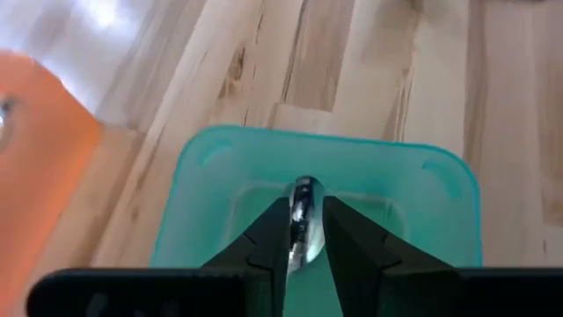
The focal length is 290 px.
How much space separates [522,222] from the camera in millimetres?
163

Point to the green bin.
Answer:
(211, 176)

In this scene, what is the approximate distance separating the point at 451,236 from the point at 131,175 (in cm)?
20.9

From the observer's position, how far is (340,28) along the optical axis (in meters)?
0.230

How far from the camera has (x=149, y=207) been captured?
193 millimetres

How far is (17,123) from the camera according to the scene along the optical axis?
157 millimetres

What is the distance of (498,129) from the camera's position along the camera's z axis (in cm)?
18.4

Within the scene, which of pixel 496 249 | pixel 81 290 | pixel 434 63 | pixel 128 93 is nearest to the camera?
pixel 81 290

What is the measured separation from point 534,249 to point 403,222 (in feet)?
0.231

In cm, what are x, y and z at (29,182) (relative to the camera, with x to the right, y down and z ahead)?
(-15.5, 1.3, 17.2)

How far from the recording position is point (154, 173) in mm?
202

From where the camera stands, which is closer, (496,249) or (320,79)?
(496,249)

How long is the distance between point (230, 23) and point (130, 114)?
0.373ft

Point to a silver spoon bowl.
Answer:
(303, 211)

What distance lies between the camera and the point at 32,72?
0.159 meters

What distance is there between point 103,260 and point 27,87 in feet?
0.367

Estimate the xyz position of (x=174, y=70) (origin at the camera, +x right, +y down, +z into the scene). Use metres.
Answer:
(-0.090, -0.075, 0.234)

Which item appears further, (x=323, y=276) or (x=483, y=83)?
(x=483, y=83)

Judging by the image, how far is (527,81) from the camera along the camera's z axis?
19.4 centimetres
